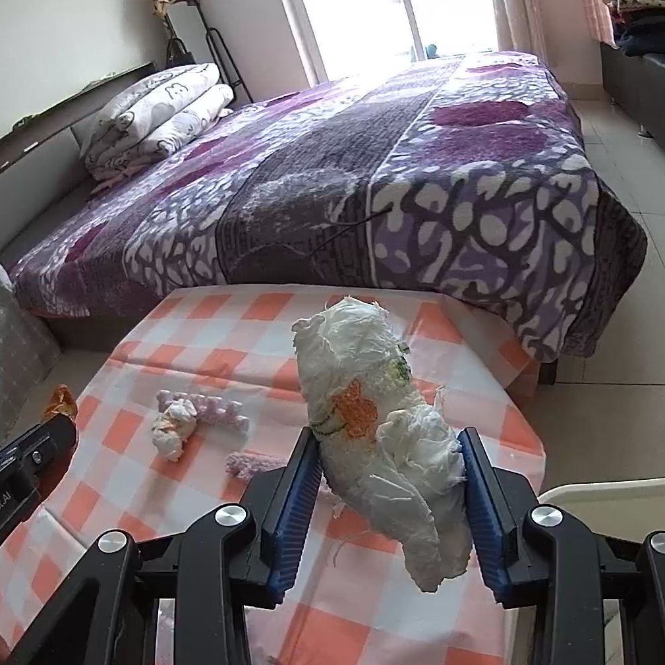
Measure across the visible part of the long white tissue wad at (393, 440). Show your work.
Real size ~ 3.6 cm
Endpoints: (325, 477), (441, 415)
Size in pixels = sqrt((441 - 325)**2 + (477 - 415)**2) = 132 px
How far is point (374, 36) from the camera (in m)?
2.003
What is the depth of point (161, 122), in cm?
136.5
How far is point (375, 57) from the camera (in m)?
2.118
